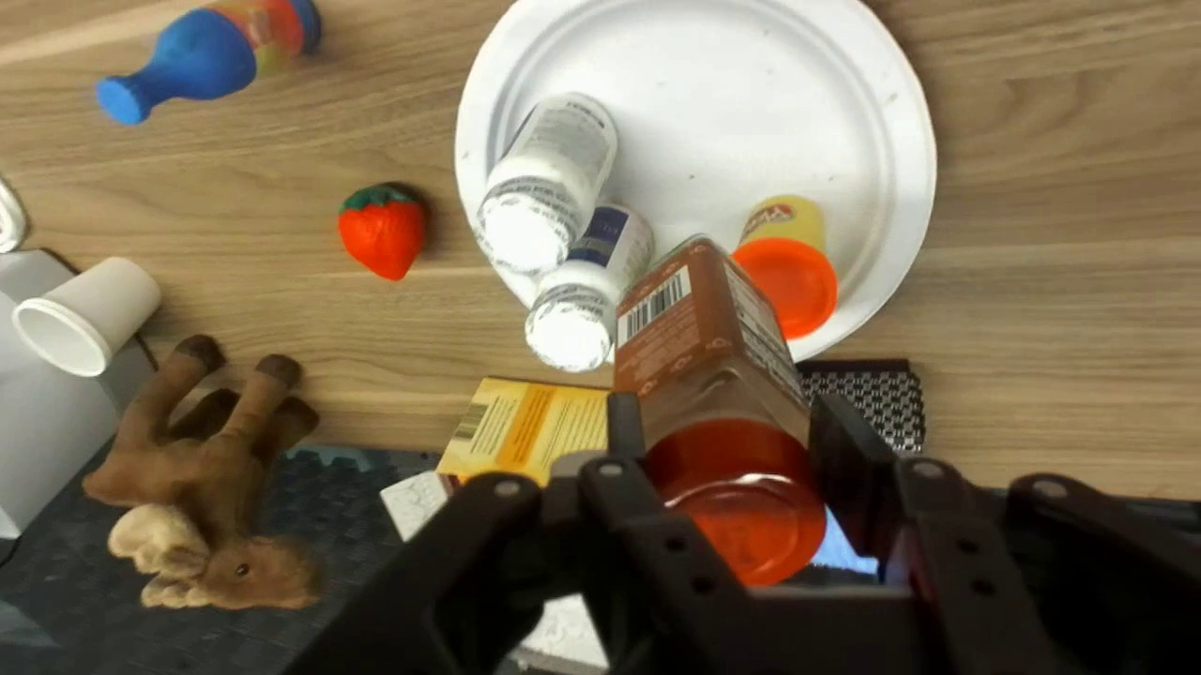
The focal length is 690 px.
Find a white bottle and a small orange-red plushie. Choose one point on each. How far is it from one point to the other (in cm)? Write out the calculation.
White bottle: pixel (548, 176), depth: about 27.2 cm
Small orange-red plushie: pixel (381, 218), depth: about 35.4 cm
Gap across the image: about 9.3 cm
Depth gap = 35.4 - 27.2 = 8.2 cm
Total distance = sqrt(gap across the image^2 + depth gap^2) = sqrt(9.3^2 + 8.2^2) = 12.4 cm
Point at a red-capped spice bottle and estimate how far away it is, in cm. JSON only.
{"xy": [702, 364], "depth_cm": 17.2}
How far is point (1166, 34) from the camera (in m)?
0.25
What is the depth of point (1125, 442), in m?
0.37
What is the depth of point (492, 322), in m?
0.43
